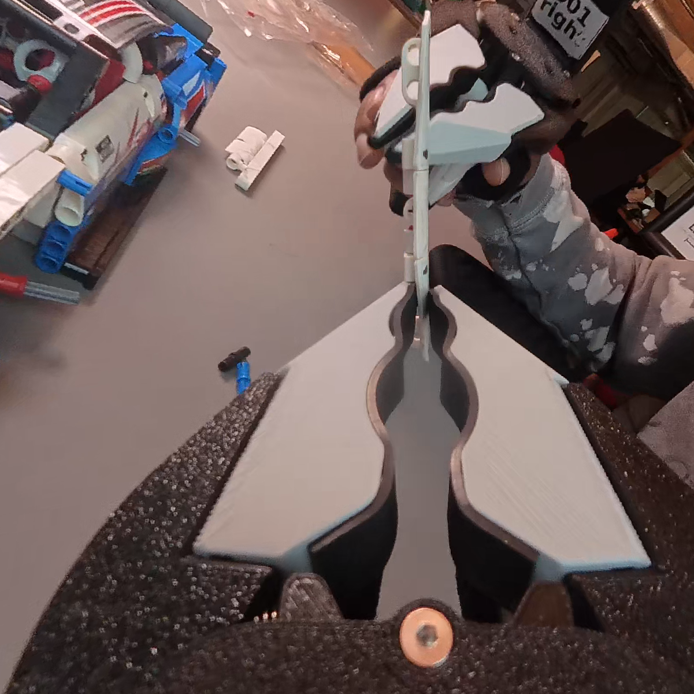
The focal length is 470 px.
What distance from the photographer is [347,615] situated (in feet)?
0.553

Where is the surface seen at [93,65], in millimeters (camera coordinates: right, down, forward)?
(-82, -94, 170)

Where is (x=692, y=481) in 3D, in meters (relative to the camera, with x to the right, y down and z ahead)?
(0.202, 0.078, 0.242)

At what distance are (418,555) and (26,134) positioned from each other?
0.207 meters

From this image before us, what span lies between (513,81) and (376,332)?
199 millimetres

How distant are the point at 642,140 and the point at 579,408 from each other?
57.30 inches

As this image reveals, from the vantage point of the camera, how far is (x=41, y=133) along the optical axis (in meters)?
0.164

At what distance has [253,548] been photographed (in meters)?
0.068

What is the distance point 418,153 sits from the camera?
12.8cm

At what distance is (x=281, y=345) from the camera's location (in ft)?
0.783

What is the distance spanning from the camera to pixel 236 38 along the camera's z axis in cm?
46.8

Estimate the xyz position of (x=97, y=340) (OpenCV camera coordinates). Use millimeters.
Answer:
(-86, -3, 185)

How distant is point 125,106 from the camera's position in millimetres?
200

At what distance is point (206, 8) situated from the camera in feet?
1.428

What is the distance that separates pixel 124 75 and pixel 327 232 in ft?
0.511

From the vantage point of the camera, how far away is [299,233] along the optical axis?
0.314m
